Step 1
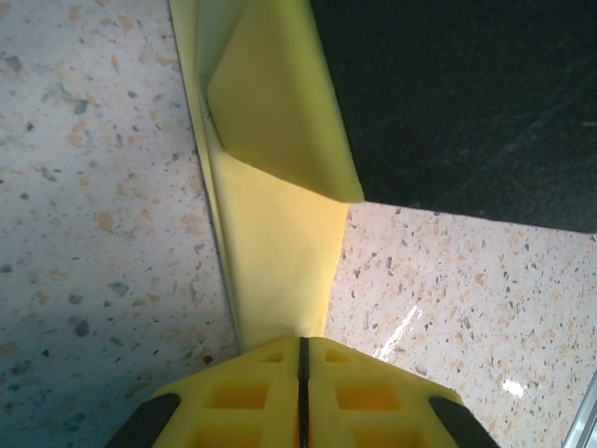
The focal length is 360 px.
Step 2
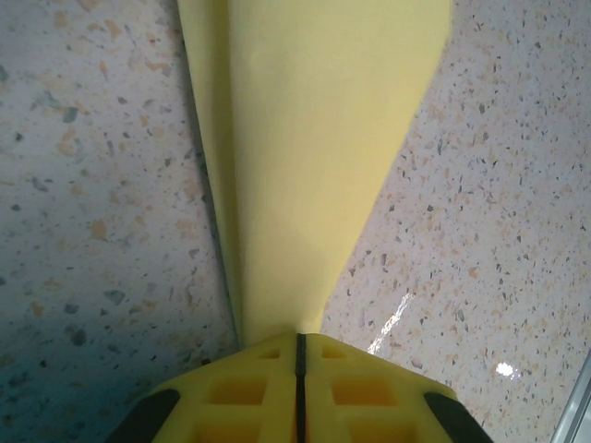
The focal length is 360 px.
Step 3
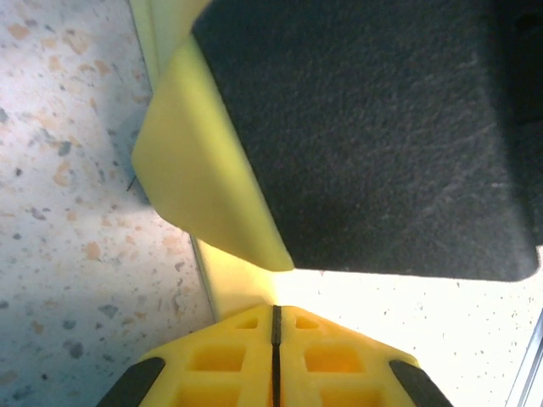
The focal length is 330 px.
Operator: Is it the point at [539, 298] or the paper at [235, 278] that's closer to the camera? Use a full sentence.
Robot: When the point at [539, 298] and the paper at [235, 278] are compared by distance to the camera, the closer is the paper at [235, 278].
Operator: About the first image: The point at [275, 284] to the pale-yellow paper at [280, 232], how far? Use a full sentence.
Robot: The estimated distance from the pale-yellow paper at [280, 232] to the point at [275, 284] is 13 millimeters.
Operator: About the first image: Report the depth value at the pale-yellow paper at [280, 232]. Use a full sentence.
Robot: Along the camera's viewing axis, the pale-yellow paper at [280, 232] is 89 millimeters out.
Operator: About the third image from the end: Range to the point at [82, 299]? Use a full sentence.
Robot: The estimated depth of the point at [82, 299] from the camera is 70 millimeters.
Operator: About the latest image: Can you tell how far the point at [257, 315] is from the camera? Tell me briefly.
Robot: The depth of the point at [257, 315] is 82 millimeters.
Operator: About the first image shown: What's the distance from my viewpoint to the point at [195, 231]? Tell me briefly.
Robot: The point at [195, 231] sits 81 millimeters from the camera.
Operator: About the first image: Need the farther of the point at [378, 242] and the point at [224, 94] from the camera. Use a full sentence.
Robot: Between the point at [224, 94] and the point at [378, 242], the one that lies farther from the camera is the point at [378, 242].
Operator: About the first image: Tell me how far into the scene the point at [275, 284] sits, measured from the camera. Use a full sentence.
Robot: The distance from the camera to the point at [275, 284] is 89 millimeters.
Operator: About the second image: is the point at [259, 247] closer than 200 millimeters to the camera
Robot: yes
